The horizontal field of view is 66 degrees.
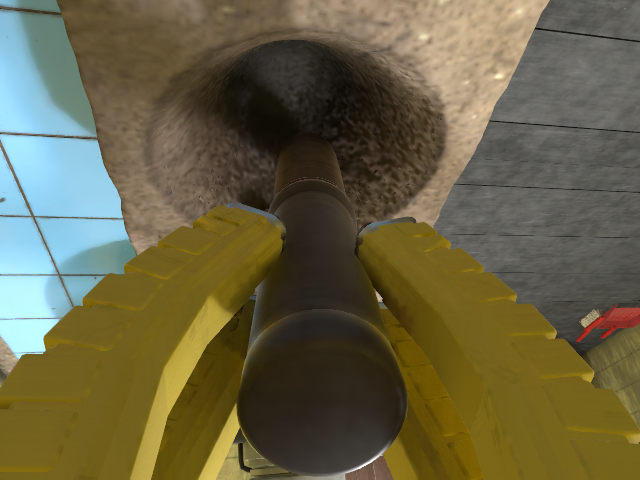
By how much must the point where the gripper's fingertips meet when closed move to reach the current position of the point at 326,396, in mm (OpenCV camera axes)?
(3, 16, -53)

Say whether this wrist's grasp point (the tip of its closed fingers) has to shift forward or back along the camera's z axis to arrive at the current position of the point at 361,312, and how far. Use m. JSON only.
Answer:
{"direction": "back", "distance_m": 0.041}

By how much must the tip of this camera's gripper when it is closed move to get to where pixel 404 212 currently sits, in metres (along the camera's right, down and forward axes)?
(0.059, -0.032, 0.191)

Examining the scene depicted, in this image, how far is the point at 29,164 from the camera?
0.419m

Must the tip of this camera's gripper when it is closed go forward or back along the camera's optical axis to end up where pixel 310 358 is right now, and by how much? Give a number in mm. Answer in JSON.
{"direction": "back", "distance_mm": 56}

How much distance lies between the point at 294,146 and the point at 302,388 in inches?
8.17

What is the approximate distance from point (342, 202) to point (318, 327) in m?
0.105

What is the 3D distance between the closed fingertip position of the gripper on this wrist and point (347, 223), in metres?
0.028

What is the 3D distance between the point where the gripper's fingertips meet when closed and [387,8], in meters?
0.135

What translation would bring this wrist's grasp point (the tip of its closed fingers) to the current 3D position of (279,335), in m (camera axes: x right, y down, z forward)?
(-0.006, 0.005, -0.053)

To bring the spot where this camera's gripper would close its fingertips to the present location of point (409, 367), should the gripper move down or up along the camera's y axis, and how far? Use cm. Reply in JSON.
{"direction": "down", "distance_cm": 2.1}

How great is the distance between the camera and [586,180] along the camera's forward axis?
1720 mm

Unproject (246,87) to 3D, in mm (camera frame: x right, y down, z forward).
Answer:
(-50, -104, 335)

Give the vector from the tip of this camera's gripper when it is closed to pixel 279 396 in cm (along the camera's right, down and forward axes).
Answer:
(-0.6, 1.6, -5.4)

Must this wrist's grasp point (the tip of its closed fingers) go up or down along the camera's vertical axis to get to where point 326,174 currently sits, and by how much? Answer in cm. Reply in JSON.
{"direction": "up", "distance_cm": 4.3}

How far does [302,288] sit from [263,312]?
0.010 m

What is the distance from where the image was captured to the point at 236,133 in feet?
1.106

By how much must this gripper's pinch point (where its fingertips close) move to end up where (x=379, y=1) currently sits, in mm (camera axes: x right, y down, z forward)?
(27, -115, 64)

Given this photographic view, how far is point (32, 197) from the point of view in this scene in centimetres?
45.2

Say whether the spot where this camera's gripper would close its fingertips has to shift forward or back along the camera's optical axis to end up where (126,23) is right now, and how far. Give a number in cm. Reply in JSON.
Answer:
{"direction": "forward", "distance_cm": 5.9}
